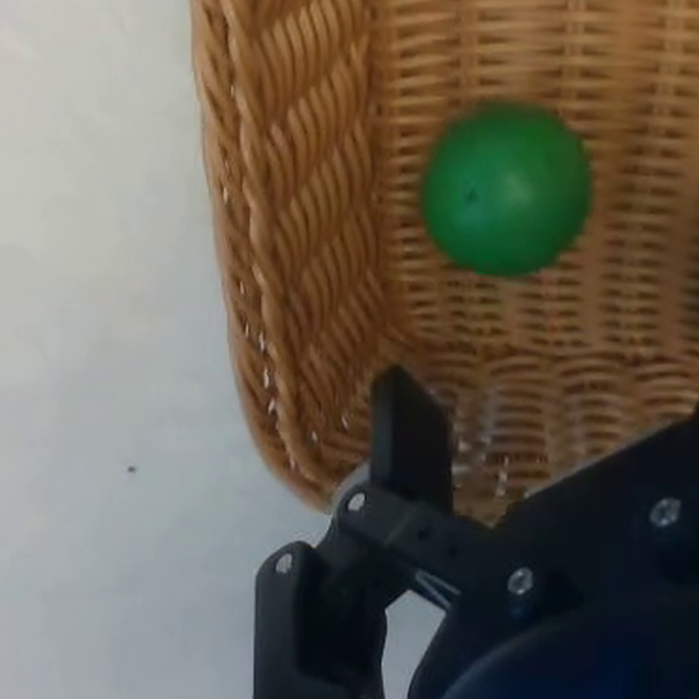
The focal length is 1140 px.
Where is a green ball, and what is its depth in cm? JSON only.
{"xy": [506, 188], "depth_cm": 29.1}
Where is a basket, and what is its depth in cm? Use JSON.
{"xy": [335, 76], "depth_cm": 29.3}
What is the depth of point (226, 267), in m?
0.286
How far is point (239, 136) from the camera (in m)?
0.266
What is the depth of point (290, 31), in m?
0.271
